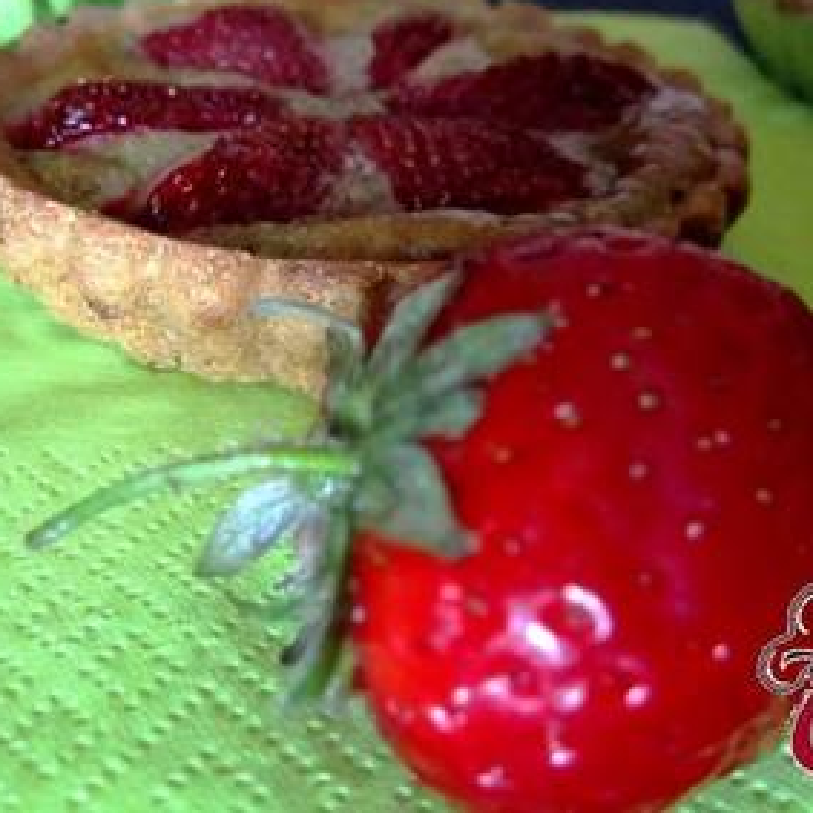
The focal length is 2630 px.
1. How long is the sliced strawberry at pixel (139, 110) please?
roughly 1.3 in
2. How far would I have to move to get from the golden pastry crust at pixel (280, 257) to the sliced strawberry at pixel (139, 110) in a straight line?
roughly 1.6 in
